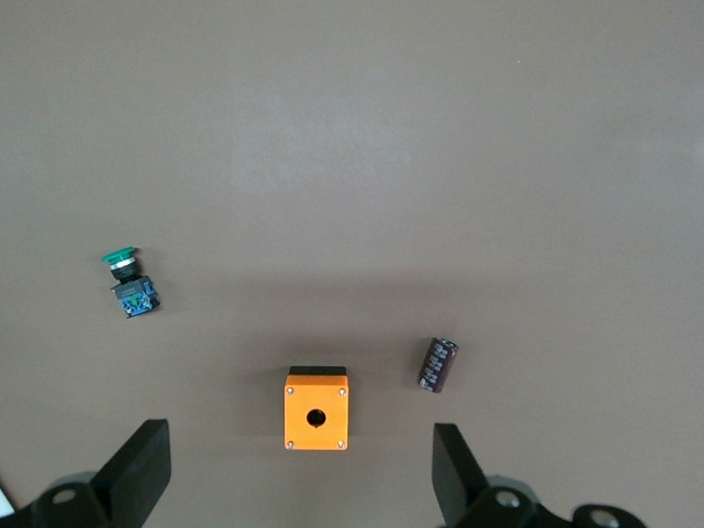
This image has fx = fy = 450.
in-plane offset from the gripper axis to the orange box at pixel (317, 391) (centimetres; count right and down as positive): -0.6, 11.6
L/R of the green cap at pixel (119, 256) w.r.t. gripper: left
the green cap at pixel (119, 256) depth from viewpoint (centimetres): 51.0
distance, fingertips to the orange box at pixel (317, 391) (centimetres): 35.4
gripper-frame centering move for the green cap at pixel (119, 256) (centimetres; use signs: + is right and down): -23.2, -3.5
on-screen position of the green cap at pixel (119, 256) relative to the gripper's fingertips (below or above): above
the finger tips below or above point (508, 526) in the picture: above
